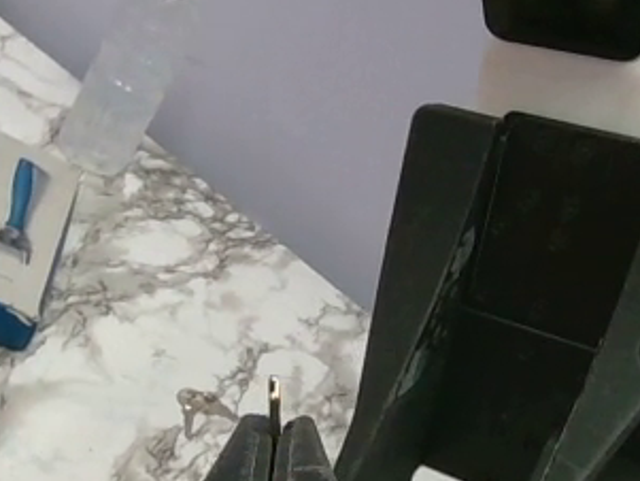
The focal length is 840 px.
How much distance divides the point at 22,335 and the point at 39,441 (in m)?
0.072

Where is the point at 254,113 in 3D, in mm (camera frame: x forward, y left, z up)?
(846, 66, 124)

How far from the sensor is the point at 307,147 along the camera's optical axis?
835 mm

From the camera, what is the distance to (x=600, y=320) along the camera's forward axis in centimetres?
20.3

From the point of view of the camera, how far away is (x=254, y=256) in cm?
77.9

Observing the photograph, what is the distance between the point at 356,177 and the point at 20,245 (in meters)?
0.362

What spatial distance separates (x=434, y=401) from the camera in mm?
216

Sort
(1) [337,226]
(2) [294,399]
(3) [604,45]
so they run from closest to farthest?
(3) [604,45] → (2) [294,399] → (1) [337,226]

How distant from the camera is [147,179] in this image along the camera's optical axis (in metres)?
0.779

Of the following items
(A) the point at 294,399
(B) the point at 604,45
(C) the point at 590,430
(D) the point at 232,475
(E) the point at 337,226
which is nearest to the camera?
(D) the point at 232,475

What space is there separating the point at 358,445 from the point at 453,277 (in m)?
0.049

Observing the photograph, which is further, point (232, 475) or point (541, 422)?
point (541, 422)

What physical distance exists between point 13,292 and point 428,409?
0.376 metres

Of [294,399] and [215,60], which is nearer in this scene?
[294,399]

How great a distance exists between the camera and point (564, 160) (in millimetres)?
201

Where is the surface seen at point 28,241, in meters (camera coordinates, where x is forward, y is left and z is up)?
(0.566, 0.198, -0.001)

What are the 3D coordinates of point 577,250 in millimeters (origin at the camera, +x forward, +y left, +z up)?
(203, -62, -3)

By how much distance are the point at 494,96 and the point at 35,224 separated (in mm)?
444

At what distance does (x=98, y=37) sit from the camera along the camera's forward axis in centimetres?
88.7

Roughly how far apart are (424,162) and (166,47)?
524mm

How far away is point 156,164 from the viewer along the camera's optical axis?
2.657 ft

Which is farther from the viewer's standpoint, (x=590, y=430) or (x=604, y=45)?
(x=604, y=45)

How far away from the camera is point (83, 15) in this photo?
2.913ft
